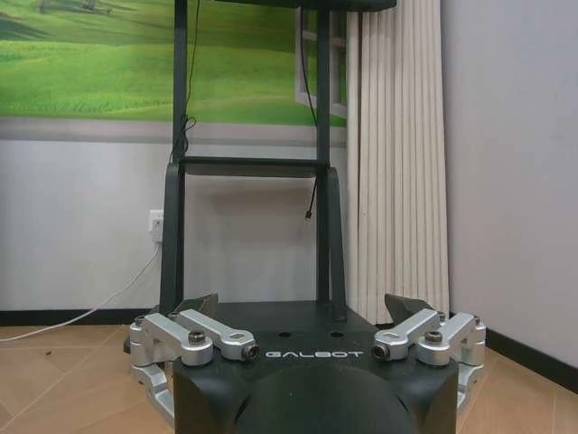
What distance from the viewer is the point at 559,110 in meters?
0.90

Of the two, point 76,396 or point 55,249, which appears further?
point 55,249

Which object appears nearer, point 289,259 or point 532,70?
point 532,70

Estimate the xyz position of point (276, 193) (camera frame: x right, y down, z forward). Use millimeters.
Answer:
(-34, -106, 1412)

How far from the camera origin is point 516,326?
1.04 metres

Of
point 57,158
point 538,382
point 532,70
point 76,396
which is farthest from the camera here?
point 57,158

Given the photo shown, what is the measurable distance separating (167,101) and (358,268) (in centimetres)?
96.3

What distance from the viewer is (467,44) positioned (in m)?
1.25

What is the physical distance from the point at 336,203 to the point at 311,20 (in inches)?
31.41

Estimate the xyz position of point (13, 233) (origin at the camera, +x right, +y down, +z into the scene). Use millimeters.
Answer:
(-1014, 52, 1311)

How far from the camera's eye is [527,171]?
39.50 inches

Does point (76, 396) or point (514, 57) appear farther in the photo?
point (514, 57)

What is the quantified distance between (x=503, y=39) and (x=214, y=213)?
3.704 feet

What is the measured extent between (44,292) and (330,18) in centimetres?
153.8

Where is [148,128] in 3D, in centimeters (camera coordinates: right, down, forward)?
(-52.6, -35.0, 136.2)

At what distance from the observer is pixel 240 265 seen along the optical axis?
1.40 metres

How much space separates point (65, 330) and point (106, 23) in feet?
3.79

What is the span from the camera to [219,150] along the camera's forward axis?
1.39 metres

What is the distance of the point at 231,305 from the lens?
4.292 feet

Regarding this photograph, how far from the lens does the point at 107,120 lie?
4.414ft

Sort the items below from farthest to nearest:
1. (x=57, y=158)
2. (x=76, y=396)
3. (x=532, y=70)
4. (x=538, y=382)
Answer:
(x=57, y=158) > (x=532, y=70) > (x=538, y=382) > (x=76, y=396)

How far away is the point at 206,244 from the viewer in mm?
1382

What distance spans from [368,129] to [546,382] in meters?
0.93
